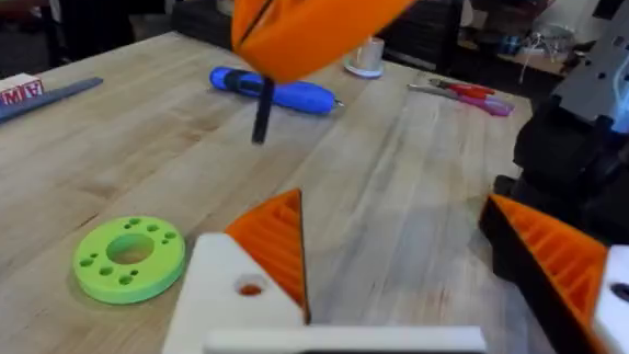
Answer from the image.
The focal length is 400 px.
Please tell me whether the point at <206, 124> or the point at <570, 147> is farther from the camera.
The point at <206, 124>
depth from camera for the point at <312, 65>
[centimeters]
11.5 cm
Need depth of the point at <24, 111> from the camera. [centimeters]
51.5 cm
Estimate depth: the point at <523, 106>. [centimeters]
82.1 cm
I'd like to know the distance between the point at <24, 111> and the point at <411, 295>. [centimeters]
53.1 cm
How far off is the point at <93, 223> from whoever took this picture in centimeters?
37.7 cm
